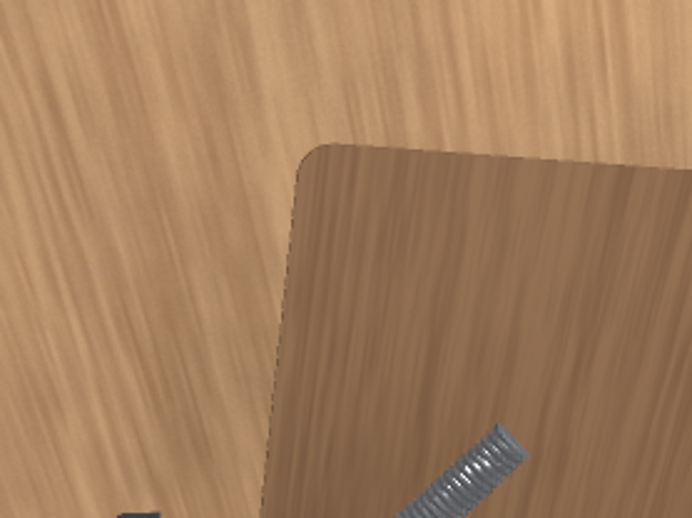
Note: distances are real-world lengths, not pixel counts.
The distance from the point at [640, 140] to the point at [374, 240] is 2.8 in.
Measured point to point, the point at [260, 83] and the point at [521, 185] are 2.8 in apart.
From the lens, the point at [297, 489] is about 8.6 in away.
